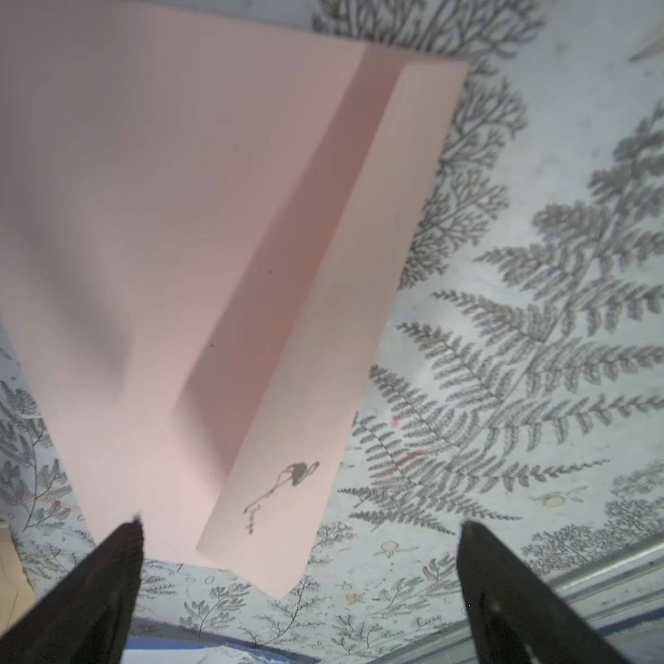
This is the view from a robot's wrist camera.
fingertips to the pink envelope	0.09 m
